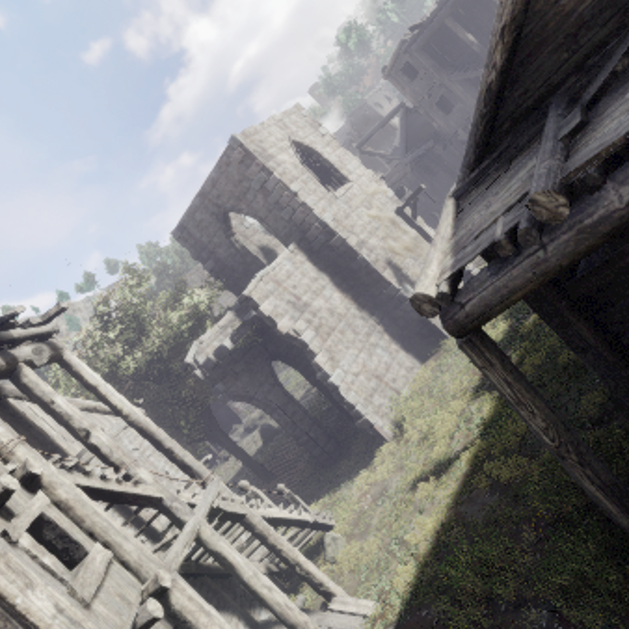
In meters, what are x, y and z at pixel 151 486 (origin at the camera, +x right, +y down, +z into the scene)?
(-3.30, 3.45, 11.69)

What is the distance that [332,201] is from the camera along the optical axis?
24245mm

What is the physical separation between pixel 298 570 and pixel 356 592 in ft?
5.34

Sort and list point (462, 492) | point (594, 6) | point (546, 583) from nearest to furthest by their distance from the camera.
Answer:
point (594, 6), point (546, 583), point (462, 492)

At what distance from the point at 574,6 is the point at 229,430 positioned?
120 ft

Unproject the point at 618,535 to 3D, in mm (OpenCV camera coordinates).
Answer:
(4532, 3325, 9488)

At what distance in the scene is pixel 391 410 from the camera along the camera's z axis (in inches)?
820

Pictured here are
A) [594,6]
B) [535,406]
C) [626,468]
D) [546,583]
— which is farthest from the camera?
[626,468]

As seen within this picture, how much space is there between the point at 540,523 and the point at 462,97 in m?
28.4

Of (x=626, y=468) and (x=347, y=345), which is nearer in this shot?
(x=626, y=468)

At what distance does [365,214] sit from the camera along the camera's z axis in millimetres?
25205

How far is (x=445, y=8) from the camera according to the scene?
32500 mm

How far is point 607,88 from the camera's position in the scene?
7283 millimetres

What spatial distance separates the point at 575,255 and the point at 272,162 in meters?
17.9

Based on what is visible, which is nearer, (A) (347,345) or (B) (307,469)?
(A) (347,345)

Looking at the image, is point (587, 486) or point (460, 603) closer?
point (587, 486)

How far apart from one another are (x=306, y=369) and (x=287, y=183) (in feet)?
24.6

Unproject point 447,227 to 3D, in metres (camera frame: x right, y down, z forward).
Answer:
(1.97, -1.31, 9.28)

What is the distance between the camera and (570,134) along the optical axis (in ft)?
23.7

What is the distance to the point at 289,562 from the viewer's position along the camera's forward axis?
556 inches

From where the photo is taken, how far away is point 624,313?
940 centimetres

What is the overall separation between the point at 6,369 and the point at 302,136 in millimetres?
18153

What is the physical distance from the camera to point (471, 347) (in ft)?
27.6
